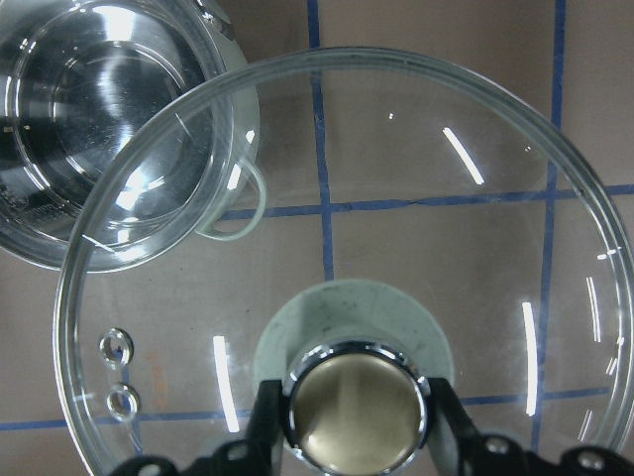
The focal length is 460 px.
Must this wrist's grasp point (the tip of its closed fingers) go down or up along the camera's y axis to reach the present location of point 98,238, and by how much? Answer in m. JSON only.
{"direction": "up", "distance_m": 0.059}

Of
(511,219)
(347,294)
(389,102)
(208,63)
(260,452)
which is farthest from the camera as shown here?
(511,219)

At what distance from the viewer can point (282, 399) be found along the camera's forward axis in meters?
0.15

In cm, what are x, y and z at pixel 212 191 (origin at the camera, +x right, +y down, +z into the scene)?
(-7.8, -3.1, 32.5)

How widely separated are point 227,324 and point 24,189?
22.1 cm

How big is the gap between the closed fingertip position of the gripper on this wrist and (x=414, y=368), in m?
0.04

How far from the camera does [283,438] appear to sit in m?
0.14

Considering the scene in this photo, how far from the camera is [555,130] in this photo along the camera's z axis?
7.51 inches

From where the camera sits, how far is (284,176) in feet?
1.52

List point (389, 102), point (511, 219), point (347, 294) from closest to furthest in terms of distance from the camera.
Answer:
point (347, 294) < point (389, 102) < point (511, 219)

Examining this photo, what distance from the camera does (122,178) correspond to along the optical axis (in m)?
0.19

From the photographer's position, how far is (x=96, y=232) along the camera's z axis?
19.2 centimetres

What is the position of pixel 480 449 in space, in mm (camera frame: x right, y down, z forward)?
(38, 52, 111)

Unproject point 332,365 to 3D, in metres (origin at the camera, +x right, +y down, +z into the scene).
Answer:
(0.003, 0.038, 0.133)

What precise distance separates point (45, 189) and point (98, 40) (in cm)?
14.4

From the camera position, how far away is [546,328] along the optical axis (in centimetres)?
49.8

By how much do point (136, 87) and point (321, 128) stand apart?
17.5 cm

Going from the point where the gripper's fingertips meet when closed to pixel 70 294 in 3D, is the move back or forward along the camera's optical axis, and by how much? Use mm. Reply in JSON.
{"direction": "forward", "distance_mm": 32}

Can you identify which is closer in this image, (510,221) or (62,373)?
(62,373)

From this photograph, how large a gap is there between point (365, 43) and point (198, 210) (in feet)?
0.79

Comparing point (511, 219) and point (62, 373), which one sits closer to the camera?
point (62, 373)

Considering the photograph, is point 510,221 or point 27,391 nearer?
point 510,221

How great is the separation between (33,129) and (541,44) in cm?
48.7

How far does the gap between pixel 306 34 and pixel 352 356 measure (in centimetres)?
38.7

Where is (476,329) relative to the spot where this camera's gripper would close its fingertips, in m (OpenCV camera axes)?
(0.159, 0.044, 0.345)

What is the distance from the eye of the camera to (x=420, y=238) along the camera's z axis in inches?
19.07

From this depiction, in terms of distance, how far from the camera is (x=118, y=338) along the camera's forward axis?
0.21m
